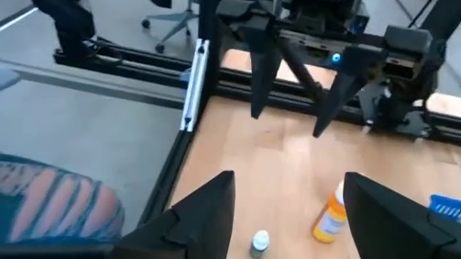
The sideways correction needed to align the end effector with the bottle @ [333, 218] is 7.0cm right.
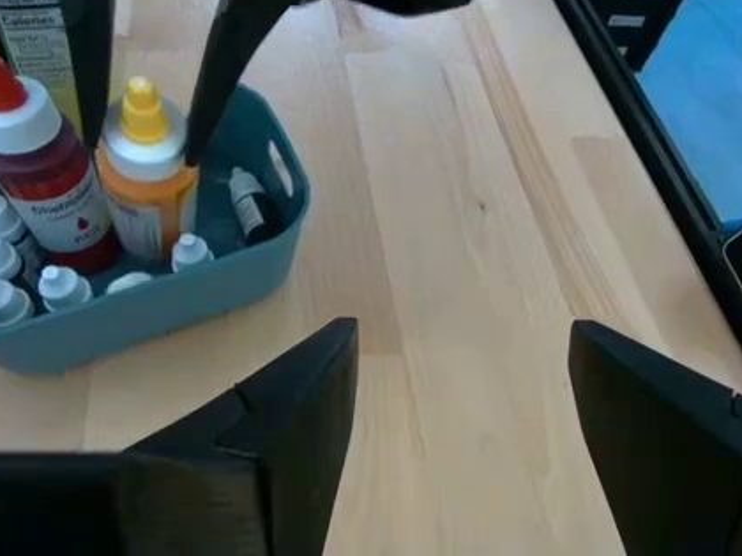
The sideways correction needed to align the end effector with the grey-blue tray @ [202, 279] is 9.4cm left.
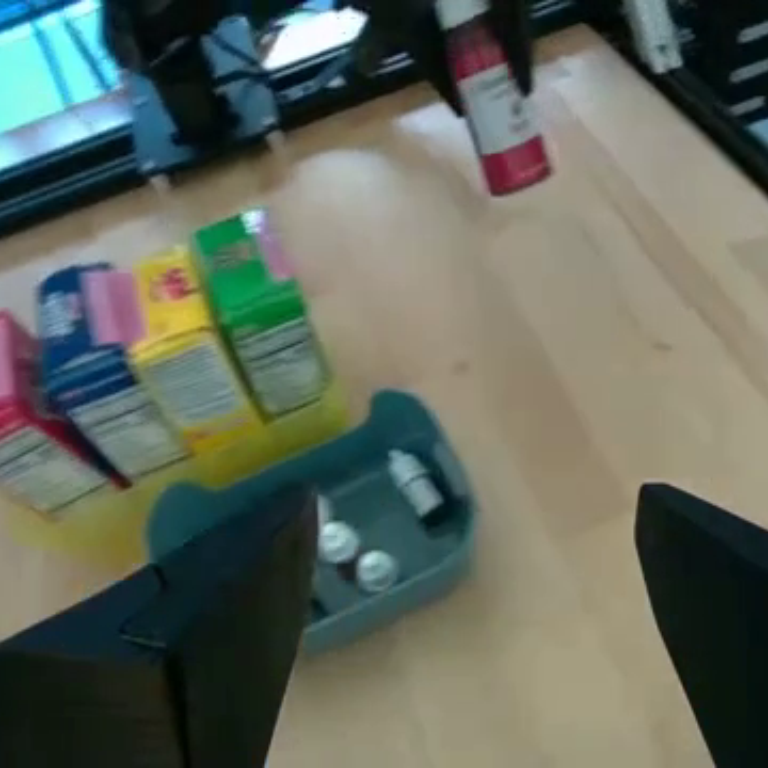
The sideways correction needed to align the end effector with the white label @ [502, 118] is 3.2cm right.
